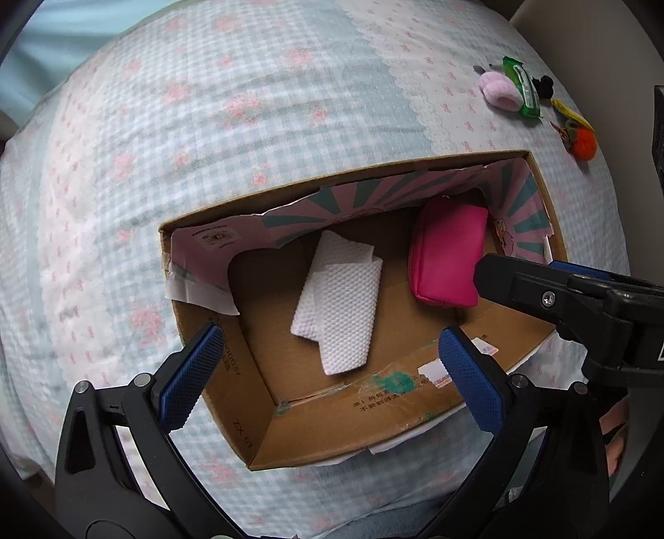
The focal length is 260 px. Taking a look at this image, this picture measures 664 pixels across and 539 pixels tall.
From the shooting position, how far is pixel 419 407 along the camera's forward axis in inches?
5.80

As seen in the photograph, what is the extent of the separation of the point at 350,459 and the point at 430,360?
14.9cm

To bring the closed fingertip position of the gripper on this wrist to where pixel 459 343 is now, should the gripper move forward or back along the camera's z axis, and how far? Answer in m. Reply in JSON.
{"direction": "back", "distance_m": 0.038}

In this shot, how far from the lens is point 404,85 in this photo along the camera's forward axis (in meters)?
0.27

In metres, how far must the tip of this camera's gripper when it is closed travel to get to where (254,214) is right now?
0.08

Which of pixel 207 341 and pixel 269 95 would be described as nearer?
pixel 207 341

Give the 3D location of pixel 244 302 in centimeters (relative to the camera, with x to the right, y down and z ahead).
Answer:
(-7.9, 4.3, 21.7)

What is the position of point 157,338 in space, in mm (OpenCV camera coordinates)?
(-183, 87, 210)

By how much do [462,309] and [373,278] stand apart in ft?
0.35

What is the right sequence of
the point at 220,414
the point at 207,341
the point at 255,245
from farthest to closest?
the point at 255,245 → the point at 220,414 → the point at 207,341

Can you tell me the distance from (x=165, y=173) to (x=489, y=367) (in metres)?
0.32

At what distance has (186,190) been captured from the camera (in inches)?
9.05

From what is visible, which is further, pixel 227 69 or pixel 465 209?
pixel 227 69

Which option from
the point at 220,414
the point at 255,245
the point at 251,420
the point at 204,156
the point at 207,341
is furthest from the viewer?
the point at 204,156

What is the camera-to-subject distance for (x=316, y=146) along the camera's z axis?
0.821 feet

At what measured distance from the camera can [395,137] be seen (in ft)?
0.86

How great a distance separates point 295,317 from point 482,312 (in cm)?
19.7

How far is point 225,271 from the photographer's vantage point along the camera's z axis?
8.20 inches

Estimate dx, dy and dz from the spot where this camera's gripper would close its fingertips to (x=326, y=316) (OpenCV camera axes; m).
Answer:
(-0.005, 0.017, 0.081)

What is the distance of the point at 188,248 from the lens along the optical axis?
0.15 meters

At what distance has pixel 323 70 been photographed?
0.26 m

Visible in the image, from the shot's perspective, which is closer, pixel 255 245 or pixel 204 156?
pixel 255 245

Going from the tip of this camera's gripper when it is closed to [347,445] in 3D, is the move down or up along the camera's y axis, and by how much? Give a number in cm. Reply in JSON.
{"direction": "down", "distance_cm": 8.8}

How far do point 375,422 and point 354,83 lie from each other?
346 mm

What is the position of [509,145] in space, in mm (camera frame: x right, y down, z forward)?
(257, -159, 282)

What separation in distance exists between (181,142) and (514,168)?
1.165ft

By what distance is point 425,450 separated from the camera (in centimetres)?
21.9
